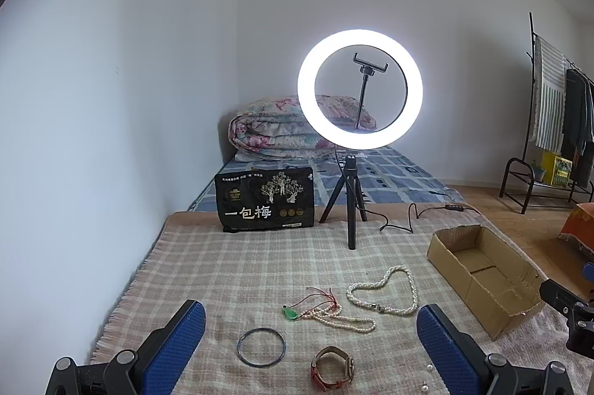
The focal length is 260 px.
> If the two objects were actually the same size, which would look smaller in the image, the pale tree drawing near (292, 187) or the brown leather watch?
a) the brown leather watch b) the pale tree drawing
b)
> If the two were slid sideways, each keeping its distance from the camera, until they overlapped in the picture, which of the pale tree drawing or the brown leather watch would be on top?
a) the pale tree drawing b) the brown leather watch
b)
